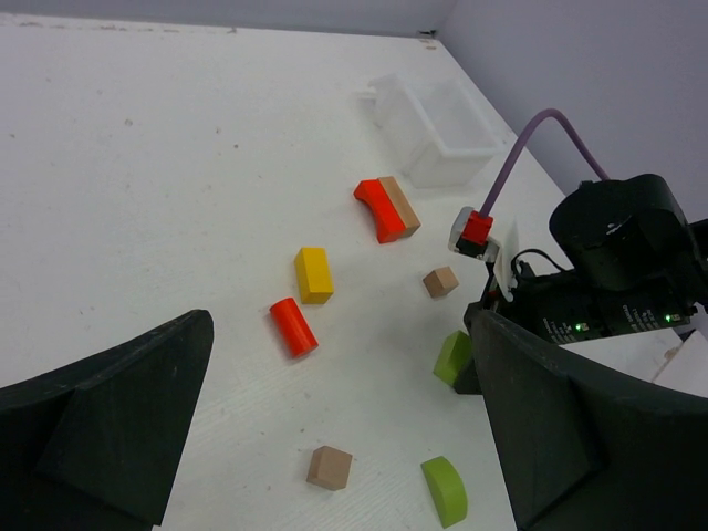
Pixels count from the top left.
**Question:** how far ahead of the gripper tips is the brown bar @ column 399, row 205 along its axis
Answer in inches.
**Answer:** 12.9 in

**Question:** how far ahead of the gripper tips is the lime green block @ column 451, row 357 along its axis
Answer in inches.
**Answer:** 5.7 in

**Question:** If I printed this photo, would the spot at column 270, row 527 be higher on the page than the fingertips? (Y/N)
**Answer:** N

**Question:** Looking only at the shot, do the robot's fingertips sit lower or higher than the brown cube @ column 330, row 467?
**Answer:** higher

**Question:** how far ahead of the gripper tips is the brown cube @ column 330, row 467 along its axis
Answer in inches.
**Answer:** 1.0 in

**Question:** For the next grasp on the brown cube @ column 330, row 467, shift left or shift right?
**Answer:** left

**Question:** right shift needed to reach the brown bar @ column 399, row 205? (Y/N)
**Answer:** Y

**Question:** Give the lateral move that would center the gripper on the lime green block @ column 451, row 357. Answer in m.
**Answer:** 0.102 m right

